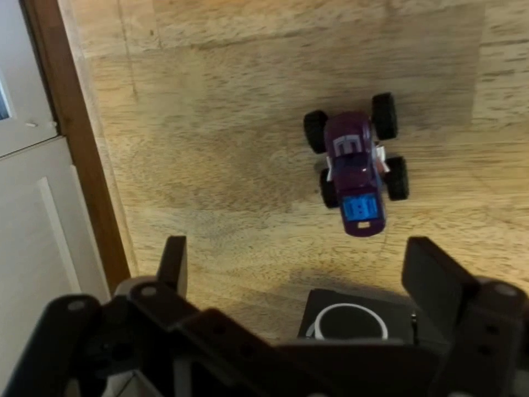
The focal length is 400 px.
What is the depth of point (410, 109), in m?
0.249
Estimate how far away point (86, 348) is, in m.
0.094
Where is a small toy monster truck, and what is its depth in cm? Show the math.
Position in the image: (339, 134)
Endpoints: (348, 112), (379, 232)
Apparent span = √((379 − 348)² + (232 − 112)²) = 124 px
Actual span ≈ 7.4 cm
Depth = focal length × actual span / apparent span = 400 × 7.4 / 124 = 23.9 cm
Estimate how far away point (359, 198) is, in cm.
23.6
